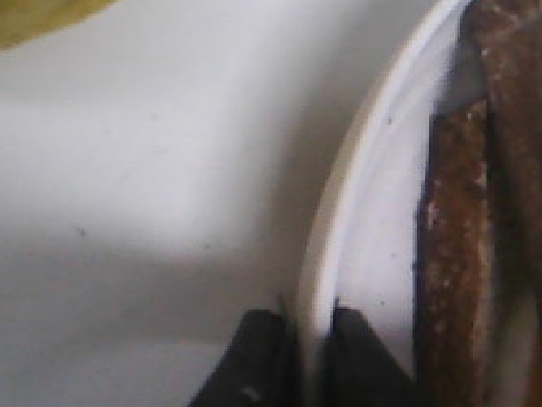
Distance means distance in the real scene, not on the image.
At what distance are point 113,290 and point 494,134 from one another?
7.7cm

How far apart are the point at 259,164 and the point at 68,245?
4.1 centimetres

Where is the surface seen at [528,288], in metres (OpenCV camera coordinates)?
(0.049, 0.016, 0.148)

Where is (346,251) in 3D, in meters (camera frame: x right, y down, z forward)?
(0.014, 0.009, 0.143)

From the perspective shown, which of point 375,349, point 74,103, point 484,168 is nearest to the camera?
point 375,349

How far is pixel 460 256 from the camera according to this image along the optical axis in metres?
0.146

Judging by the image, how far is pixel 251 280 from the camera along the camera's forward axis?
5.77 inches

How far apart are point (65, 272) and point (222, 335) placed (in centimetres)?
3.2

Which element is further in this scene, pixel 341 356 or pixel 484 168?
pixel 484 168

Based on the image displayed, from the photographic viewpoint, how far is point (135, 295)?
13.2cm

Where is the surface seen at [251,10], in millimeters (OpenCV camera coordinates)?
(-4, -38, 153)

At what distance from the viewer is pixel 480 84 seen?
16.4 cm

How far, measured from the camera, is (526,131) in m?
0.144

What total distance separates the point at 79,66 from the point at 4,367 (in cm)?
4.8

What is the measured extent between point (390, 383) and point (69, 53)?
73 millimetres

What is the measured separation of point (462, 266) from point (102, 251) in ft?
0.213

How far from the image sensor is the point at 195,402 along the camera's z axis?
0.092 m

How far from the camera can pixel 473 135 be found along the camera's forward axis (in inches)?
5.96

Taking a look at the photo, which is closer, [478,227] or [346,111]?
[478,227]

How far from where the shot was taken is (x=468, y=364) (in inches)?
5.53

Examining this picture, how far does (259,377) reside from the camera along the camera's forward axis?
3.89 inches

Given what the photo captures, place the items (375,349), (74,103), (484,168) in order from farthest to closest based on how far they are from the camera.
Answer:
(484,168) > (74,103) > (375,349)
